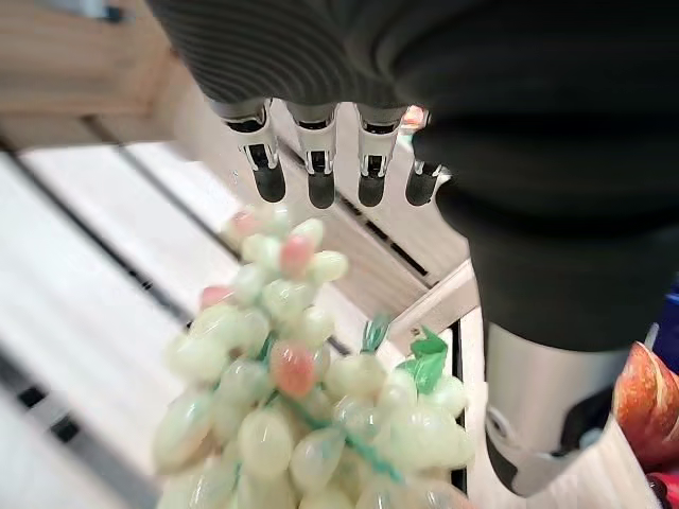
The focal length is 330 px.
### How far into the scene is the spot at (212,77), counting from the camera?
I'd say 8 cm.

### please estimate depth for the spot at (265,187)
Around 15 cm.

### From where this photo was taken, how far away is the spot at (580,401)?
I'd say 6 cm.

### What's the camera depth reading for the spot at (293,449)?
Its depth is about 12 cm.

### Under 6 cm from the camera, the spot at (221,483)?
No.

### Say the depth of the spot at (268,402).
It's roughly 13 cm from the lens.

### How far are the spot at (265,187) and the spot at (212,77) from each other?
Roughly 7 cm in a straight line.

